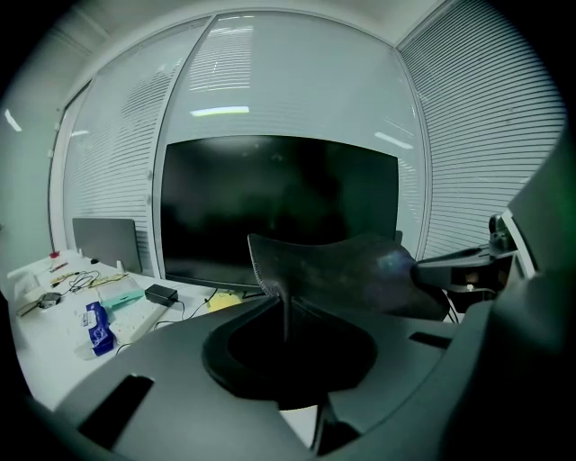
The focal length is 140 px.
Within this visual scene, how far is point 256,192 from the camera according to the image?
0.885 feet

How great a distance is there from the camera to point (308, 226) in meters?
0.283

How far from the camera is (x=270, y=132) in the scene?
0.400 metres

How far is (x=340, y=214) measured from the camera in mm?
283

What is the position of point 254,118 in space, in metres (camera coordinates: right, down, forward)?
(-0.110, -0.396, 0.385)

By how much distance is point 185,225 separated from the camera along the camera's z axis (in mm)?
272

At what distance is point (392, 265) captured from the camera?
6.26 inches

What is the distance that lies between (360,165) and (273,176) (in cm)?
20.0

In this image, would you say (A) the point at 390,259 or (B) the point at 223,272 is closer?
(A) the point at 390,259

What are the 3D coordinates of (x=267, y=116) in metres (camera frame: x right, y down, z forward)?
(-0.063, -0.404, 0.389)

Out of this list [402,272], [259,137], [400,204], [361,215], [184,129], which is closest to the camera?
[402,272]

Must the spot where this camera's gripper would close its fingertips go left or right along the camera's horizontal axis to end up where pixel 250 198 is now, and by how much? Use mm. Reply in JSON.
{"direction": "left", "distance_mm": 81}

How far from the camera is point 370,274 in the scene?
0.157 m

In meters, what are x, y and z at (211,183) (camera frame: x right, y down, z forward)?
(-0.162, -0.105, 0.263)

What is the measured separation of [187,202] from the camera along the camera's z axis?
266 millimetres

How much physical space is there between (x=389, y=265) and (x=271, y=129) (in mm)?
504

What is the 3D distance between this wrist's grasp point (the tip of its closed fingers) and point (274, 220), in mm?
188

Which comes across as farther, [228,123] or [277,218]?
[228,123]

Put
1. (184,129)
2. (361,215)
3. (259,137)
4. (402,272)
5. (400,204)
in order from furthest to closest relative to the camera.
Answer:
1. (400,204)
2. (184,129)
3. (361,215)
4. (259,137)
5. (402,272)

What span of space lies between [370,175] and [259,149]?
0.840 ft

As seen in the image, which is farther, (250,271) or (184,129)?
(184,129)

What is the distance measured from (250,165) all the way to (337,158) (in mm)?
189

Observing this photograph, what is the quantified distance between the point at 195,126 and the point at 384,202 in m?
0.654

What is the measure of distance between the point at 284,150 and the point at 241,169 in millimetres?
99

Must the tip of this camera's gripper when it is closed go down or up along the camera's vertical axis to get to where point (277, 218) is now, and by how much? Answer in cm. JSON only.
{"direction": "up", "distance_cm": 8.1}

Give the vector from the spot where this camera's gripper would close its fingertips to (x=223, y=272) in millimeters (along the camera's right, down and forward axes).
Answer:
(-151, 40, 179)

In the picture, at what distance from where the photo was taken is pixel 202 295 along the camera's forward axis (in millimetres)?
384
